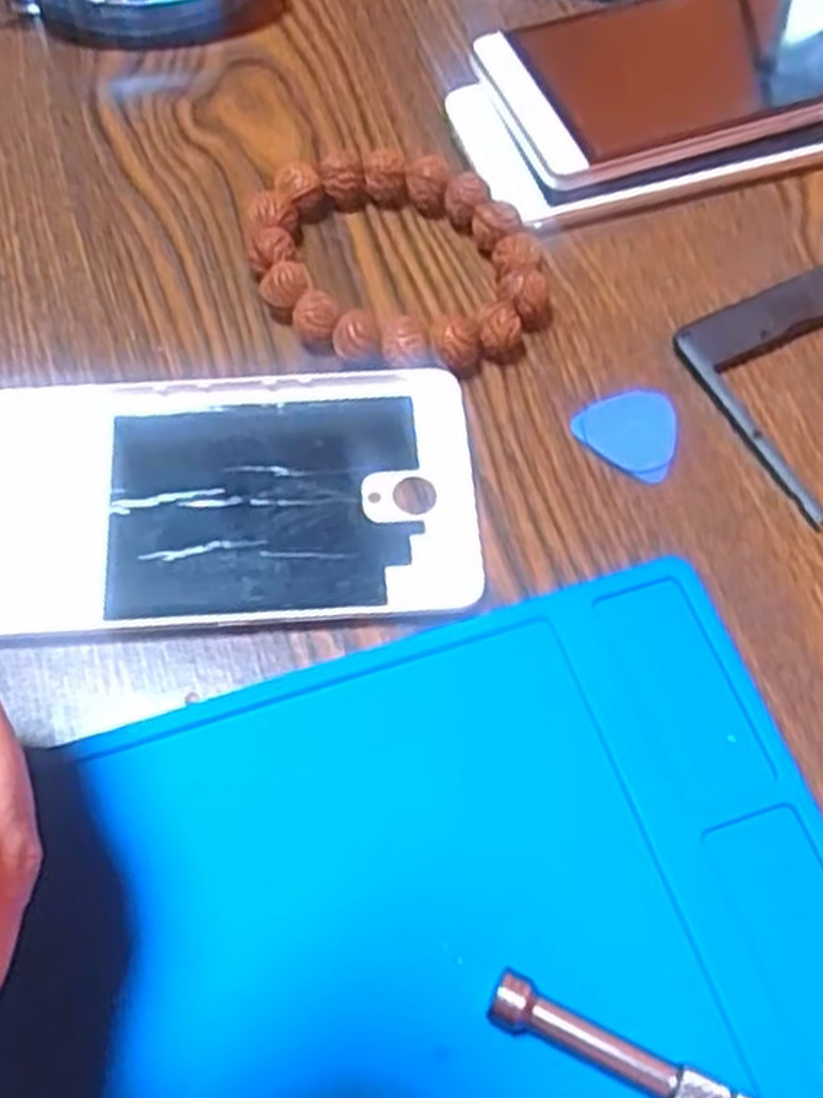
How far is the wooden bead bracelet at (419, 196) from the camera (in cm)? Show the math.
Opposite edges: (249, 265), (546, 265)
Real size ≈ 9.1 cm
Size in the image = 546 − 249 = 297 px
Focal length ≈ 1030 px
Depth = focal length × real size ÷ size in the image = 1030 × 9.1 ÷ 297 = 31.6 cm
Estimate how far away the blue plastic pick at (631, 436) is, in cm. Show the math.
Opposite edges: (570, 432), (679, 432)
Real size ≈ 3.1 cm
Size in the image = 679 − 570 = 109 px
Depth = focal length × real size ÷ size in the image = 1030 × 3.1 ÷ 109 = 29.3 cm
